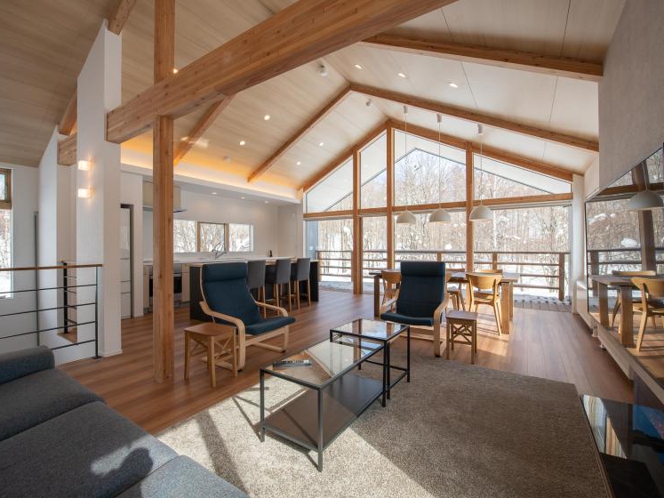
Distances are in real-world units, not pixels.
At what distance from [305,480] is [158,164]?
2.89 metres

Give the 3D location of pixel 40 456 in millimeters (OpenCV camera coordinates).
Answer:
(-1141, 812, 1280)

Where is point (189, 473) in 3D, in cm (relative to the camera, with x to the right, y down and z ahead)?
(-50, 79, 115)

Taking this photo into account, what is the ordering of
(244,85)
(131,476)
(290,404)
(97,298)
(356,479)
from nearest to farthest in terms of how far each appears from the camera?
(131,476), (356,479), (290,404), (244,85), (97,298)

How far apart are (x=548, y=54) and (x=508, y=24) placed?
532mm

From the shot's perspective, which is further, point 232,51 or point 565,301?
point 565,301

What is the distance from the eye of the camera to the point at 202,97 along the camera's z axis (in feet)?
9.50

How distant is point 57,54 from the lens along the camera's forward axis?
13.3 ft

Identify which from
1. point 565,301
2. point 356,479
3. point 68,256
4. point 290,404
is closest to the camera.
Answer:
point 356,479

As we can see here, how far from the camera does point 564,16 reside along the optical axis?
2.65 meters

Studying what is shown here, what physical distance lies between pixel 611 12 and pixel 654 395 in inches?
109

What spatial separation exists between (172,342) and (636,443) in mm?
3370

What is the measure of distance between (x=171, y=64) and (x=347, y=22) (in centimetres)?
232

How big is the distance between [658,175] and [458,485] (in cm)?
191

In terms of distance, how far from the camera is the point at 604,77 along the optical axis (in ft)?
9.72

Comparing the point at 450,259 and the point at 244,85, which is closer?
the point at 244,85

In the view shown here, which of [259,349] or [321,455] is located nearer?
[321,455]

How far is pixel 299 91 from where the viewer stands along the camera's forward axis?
20.8 feet

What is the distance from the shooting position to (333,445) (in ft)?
6.64

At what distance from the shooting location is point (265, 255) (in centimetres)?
969

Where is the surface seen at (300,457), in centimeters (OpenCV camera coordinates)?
(-19, 123, 192)

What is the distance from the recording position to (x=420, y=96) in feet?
19.4

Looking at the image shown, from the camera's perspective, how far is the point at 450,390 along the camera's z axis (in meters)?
2.76
